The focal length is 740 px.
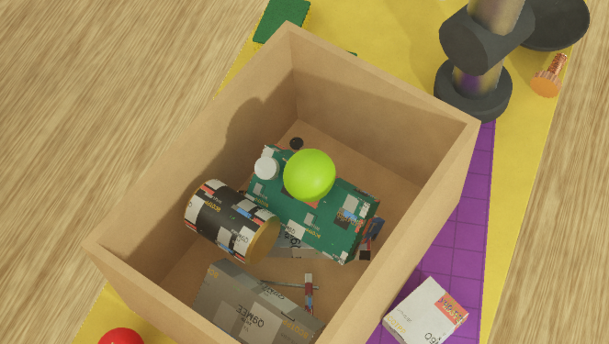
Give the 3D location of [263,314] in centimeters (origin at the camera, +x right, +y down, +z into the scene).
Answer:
(-5.3, 18.2, 95.0)

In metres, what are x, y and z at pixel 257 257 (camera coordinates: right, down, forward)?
(-0.061, 0.111, 0.966)

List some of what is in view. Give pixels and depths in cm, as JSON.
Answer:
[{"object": "cap", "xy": [266, 168], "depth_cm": 95.6}, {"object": "box", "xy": [319, 218], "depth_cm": 96.3}]

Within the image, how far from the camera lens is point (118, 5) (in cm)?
252.5

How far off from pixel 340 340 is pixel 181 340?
0.804 ft

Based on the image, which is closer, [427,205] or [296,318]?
[427,205]

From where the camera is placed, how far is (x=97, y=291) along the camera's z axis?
201.9cm

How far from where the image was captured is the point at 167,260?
104.0 cm

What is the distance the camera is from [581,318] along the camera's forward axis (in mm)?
1905

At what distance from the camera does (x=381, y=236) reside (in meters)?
1.073

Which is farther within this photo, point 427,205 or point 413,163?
point 413,163

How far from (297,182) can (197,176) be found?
0.161 metres

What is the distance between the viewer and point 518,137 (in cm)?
114.8

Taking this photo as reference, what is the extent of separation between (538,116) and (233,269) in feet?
1.791

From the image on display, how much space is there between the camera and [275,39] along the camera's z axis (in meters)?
0.986

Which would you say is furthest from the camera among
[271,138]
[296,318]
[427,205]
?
[271,138]

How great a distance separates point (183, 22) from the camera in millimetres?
2473

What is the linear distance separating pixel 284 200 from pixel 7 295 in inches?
52.36
